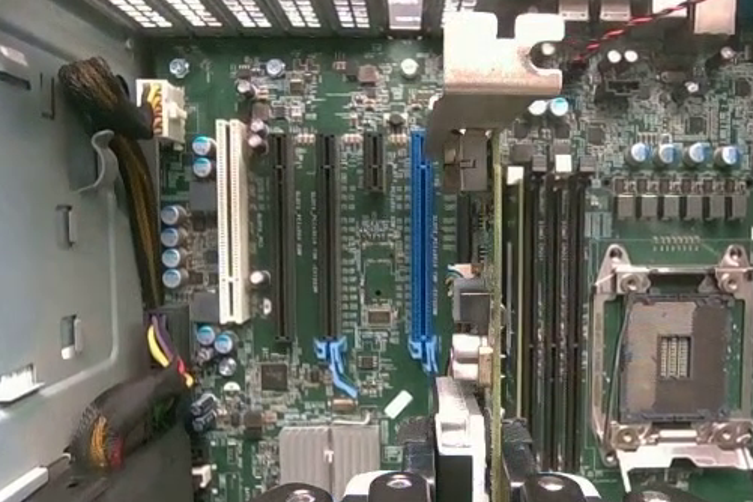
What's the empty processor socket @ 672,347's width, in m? 0.050
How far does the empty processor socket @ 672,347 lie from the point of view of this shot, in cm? 27.0
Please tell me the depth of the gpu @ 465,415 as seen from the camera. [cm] 14.2
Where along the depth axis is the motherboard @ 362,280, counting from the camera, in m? 0.264
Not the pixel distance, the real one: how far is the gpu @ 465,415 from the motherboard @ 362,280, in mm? 131
